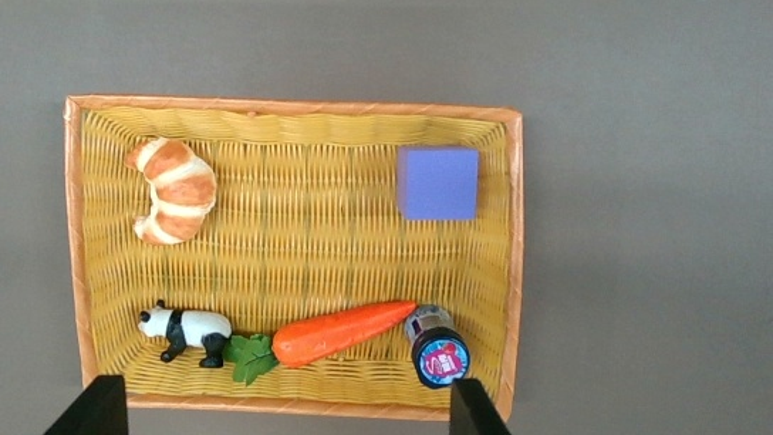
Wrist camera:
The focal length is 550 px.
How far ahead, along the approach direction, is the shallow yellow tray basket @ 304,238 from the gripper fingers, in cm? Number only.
37.9

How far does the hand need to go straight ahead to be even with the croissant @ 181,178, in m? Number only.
0.330

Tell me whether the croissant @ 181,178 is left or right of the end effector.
left

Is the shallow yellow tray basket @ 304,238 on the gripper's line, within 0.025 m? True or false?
true

